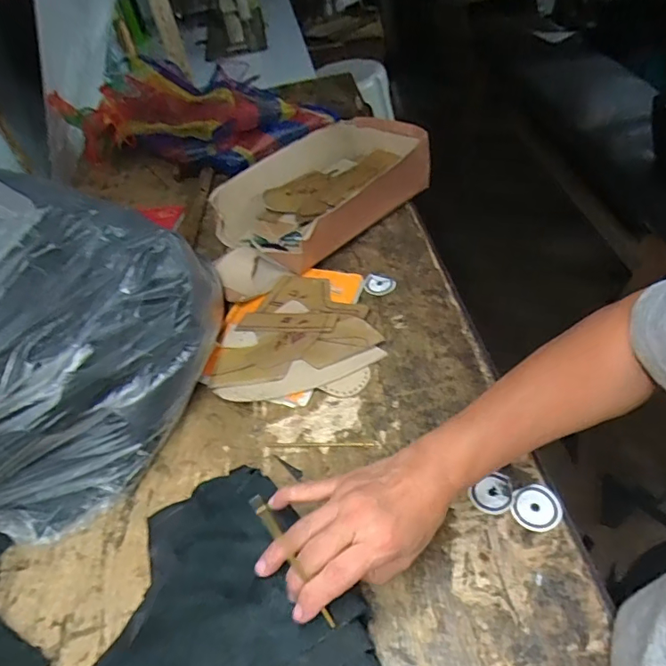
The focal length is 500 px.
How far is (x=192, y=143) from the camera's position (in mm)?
906

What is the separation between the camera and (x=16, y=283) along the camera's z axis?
1.226ft

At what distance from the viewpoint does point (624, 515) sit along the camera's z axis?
3.597 ft

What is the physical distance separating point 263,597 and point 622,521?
1038 mm

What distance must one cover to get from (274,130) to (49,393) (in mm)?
650

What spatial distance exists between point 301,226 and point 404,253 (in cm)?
15.2

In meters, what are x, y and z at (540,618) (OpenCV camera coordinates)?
(0.151, 0.207, 0.361)

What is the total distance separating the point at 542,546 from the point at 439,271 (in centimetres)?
34.5

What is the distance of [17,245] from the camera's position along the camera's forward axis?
40.6 cm

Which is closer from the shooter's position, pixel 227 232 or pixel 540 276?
pixel 227 232

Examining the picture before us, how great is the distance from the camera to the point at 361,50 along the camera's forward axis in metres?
2.126

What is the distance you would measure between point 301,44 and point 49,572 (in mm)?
1575

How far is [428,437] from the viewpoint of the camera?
38.1 cm

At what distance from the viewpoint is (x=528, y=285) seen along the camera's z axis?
6.127 ft

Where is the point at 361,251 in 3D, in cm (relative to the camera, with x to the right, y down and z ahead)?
(3.9, -11.2, 68.5)

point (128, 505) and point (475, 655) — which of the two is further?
point (128, 505)

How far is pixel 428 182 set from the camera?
74.8 centimetres

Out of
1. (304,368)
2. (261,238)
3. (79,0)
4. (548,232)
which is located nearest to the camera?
(304,368)

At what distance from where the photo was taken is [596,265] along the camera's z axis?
1796mm

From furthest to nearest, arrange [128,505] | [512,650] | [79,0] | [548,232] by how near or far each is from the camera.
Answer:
[548,232], [79,0], [128,505], [512,650]

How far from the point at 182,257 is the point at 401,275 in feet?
0.911

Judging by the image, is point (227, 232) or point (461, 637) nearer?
point (461, 637)

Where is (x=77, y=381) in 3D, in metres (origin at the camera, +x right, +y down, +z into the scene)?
(-0.210, 0.040, 0.407)
